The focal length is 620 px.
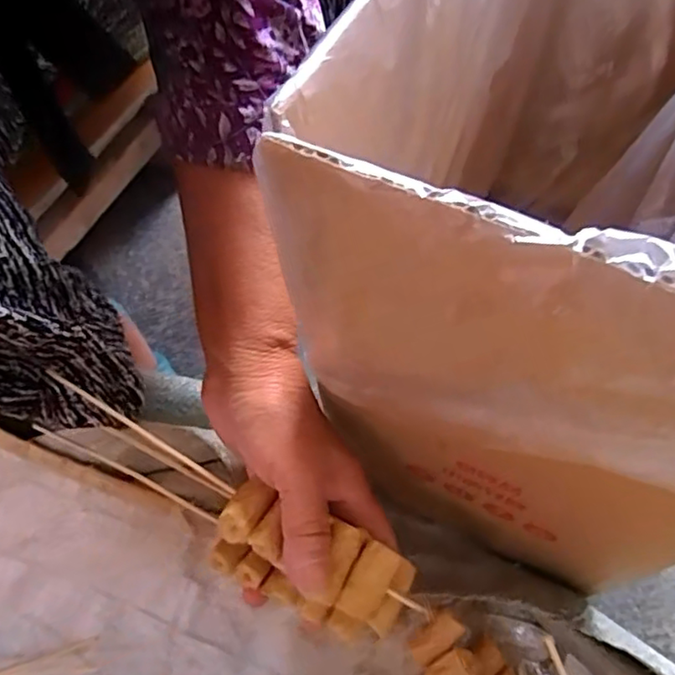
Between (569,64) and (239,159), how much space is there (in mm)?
246

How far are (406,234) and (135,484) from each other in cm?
31.0

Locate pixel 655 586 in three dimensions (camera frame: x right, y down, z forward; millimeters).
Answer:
(213, 167, 418)

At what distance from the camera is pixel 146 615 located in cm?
42.1

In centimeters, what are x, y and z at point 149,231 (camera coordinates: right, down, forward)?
(-17.7, -10.0, 58.7)

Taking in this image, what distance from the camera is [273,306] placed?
31.0 cm

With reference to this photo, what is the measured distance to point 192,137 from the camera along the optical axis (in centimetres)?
31.4

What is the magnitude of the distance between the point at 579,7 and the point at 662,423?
1.107ft

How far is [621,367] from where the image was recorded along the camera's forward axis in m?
0.149

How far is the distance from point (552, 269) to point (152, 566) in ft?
1.189

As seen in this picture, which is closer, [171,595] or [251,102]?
[251,102]

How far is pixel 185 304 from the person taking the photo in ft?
1.792

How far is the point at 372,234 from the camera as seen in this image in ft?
0.564

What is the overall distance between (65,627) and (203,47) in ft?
1.230

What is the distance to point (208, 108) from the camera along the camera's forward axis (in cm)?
30.5

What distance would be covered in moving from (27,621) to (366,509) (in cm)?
26.3

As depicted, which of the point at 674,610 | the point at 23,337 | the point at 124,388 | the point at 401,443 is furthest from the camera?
the point at 674,610

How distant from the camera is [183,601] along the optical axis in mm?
423

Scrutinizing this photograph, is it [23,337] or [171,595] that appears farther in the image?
[171,595]

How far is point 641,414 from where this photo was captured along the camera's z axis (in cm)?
16.1

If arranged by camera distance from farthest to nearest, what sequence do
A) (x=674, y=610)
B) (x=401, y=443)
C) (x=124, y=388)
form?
1. (x=674, y=610)
2. (x=124, y=388)
3. (x=401, y=443)

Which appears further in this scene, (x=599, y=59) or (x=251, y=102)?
(x=599, y=59)

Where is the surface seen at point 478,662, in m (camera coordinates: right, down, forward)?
(0.083, 0.192, 0.368)
